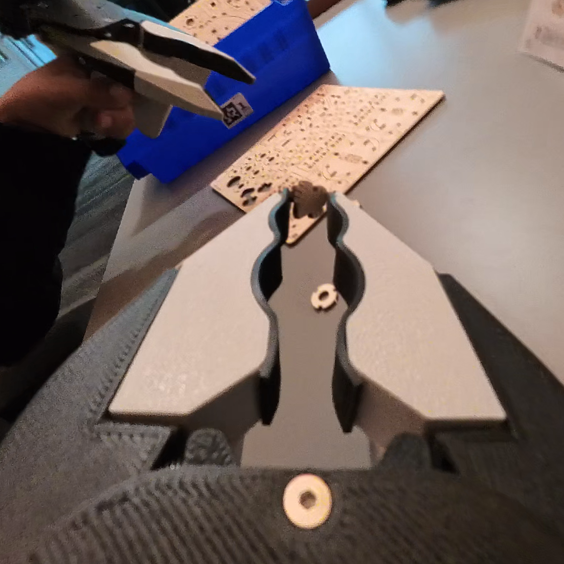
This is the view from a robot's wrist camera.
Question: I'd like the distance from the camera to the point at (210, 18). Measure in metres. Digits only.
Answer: 0.552

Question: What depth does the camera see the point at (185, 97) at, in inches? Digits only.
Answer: 10.8

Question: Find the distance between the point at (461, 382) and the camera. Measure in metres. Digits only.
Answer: 0.070

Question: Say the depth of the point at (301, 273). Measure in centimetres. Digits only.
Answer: 27.2

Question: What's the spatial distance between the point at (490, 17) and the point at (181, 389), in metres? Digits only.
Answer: 0.438

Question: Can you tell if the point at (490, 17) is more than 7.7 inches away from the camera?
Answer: Yes.

